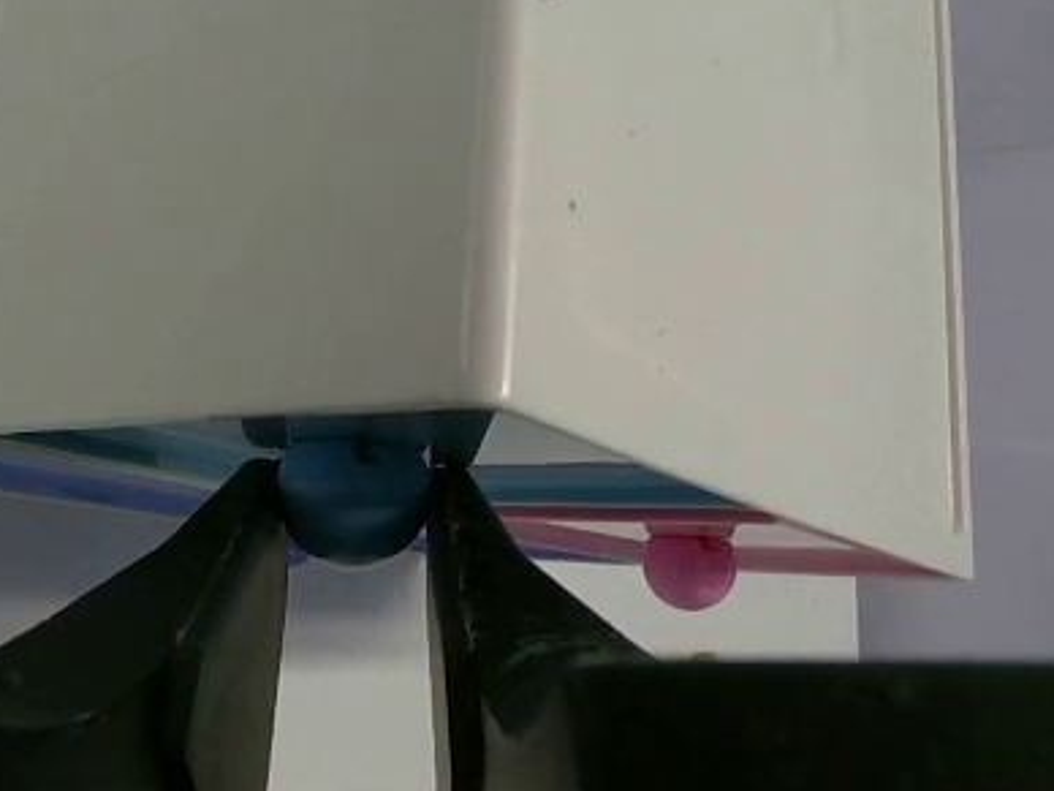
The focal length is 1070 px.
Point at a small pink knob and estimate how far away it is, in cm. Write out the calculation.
Location: (691, 569)
Edge pixels: (645, 572), (734, 572)
Size in the image = 734 − 645 = 89 px
Real size ≈ 1.8 cm
Depth = focal length × real size / size in the image = 1070 × 1.8 / 89 = 21.6 cm
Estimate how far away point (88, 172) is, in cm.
11.8
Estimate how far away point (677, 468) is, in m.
0.113
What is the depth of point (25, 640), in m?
0.084
